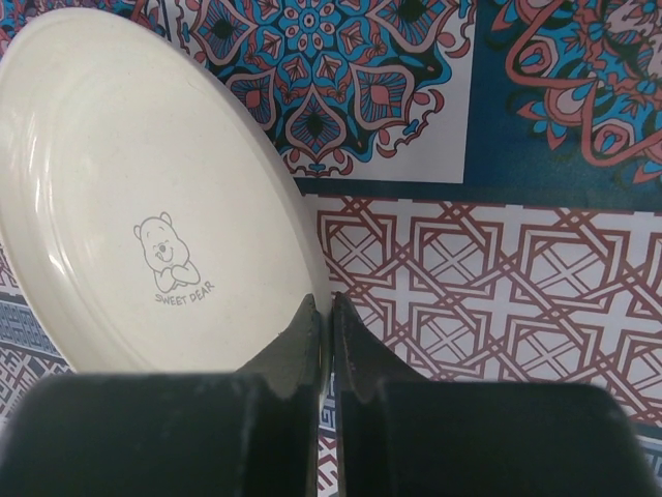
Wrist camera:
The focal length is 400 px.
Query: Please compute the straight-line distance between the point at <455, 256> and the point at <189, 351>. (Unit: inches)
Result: 5.3
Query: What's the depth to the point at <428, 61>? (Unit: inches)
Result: 5.2
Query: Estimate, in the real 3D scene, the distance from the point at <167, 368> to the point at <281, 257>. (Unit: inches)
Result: 4.6
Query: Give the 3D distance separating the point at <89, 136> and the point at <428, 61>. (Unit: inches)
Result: 5.7
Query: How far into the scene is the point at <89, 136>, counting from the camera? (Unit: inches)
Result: 6.9
